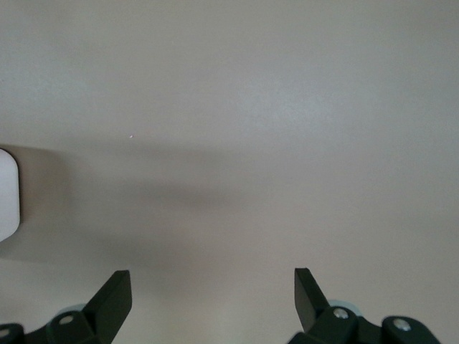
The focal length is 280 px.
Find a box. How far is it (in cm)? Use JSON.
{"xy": [8, 193], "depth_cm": 54.3}
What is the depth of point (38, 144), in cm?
57.1
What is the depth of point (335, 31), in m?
0.512
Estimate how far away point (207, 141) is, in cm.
55.7
